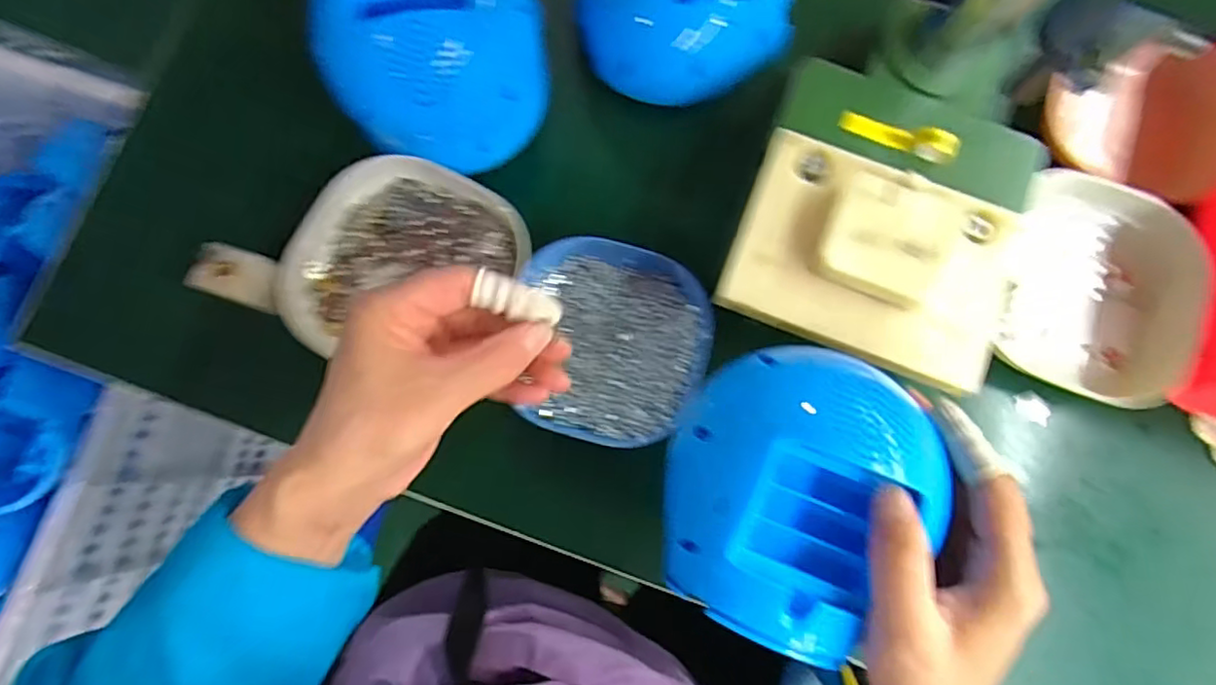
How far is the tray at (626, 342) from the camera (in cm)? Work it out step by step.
Opposite edges: (611, 239), (611, 447)
Physical size ≈ 14.1 cm
Apparent size = 447 − 239 = 208 px
Focal length ≈ 630 px
Distance from the camera = focal length × physical size ÷ apparent size = 630 × 14.1 ÷ 208 = 42.7 cm
